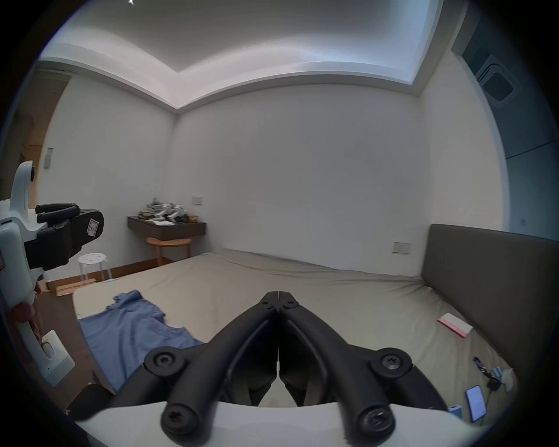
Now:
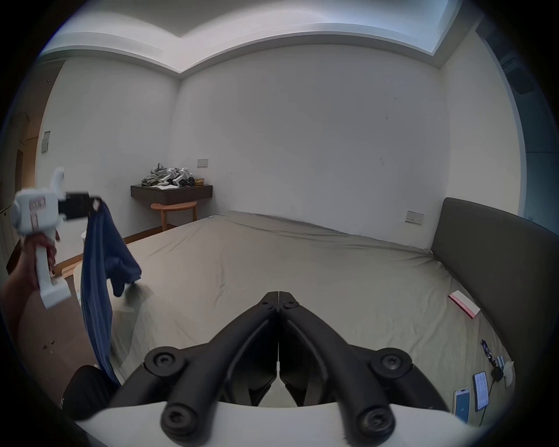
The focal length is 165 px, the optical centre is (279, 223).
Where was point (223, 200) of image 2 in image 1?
[216, 238]
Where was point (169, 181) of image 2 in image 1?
[164, 216]
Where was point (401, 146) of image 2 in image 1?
[384, 180]
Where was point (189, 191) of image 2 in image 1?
[183, 228]
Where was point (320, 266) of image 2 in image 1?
[307, 302]
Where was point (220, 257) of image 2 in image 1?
[213, 295]
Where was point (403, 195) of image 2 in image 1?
[389, 227]
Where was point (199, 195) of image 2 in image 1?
[193, 232]
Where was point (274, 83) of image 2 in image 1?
[264, 125]
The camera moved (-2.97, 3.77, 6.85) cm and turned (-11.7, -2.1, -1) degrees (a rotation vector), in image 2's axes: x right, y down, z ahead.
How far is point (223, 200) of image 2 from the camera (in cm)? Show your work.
Match in image 1: (216, 238)
Lens distortion: small
Without the rotation = (216, 238) rotated by (11.7, 2.1, 1) degrees = (223, 203)
Shift in y = 203 − 200 = 3 px, too small to triangulate
Estimated depth ≈ 170.1 cm
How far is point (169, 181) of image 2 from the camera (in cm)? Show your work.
Match in image 1: (164, 216)
Lens distortion: too large to triangulate
Estimated depth ≈ 147.6 cm
